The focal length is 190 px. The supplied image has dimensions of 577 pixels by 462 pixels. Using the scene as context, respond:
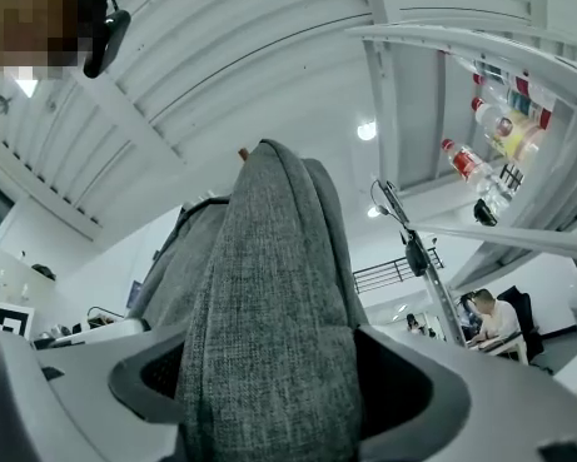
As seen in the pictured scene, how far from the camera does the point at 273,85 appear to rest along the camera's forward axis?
3.761 ft

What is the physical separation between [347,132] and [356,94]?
0.320 m

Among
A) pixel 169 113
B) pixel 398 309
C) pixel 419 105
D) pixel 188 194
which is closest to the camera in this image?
pixel 419 105

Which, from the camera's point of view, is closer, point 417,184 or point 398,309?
point 417,184

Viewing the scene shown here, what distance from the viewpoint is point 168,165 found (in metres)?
1.438

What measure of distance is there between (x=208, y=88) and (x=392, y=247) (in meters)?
6.361

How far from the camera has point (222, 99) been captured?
3.835 feet

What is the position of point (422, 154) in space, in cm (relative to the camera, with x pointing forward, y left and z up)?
(57.2, -48.1, 27.2)

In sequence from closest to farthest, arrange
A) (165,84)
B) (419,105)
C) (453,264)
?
(419,105)
(165,84)
(453,264)

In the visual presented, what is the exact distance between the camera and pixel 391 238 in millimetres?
5570

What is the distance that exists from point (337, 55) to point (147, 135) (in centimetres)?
155.4

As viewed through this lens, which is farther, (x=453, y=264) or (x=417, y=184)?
(x=453, y=264)

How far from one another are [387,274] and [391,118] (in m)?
6.473

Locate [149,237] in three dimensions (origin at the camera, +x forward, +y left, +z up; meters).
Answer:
(2.802, 2.377, -0.112)

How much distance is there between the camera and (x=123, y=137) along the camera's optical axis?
1.179 metres

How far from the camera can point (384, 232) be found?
5331 millimetres

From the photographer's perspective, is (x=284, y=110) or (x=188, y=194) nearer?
(x=284, y=110)

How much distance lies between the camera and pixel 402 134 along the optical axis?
511 mm

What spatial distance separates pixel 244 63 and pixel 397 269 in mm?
6674

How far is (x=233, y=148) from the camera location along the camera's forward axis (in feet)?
4.837

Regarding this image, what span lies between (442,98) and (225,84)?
4.259 ft

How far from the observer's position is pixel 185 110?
117.7 centimetres

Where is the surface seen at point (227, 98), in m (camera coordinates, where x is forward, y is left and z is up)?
(1.169, 0.442, 0.966)
